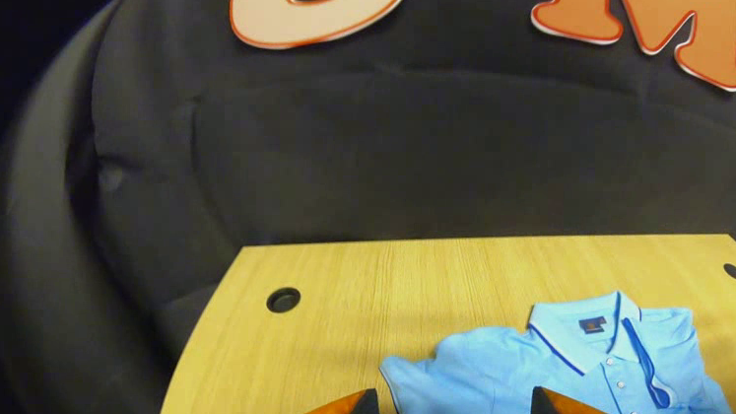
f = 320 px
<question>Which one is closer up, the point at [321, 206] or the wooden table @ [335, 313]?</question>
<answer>the wooden table @ [335, 313]</answer>
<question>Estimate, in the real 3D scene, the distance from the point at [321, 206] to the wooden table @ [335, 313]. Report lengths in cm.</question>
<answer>19.7 cm</answer>
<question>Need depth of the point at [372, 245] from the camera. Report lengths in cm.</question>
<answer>51.3 cm</answer>
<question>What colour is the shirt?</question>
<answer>The shirt is light blue.</answer>
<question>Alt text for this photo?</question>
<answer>A polo shirt lies on a table in front of a dark backdrop, with gripper tips at the bottom edge.</answer>
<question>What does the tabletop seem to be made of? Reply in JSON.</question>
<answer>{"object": "tabletop", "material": "wood or wood laminate"}</answer>
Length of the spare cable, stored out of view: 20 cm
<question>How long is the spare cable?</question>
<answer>The spare cable is 20 cm long.</answer>
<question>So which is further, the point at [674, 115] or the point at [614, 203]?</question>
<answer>the point at [614, 203]</answer>
